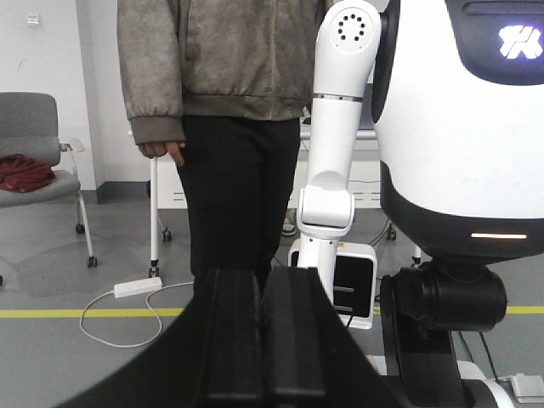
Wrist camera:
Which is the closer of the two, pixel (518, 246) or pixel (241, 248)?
Pixel (518, 246), I think.
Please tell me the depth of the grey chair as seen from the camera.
2517 mm, roughly.
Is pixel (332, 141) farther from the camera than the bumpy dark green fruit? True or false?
I can't see the bumpy dark green fruit here.
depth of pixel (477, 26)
The camera is 582 mm from pixel (477, 26).
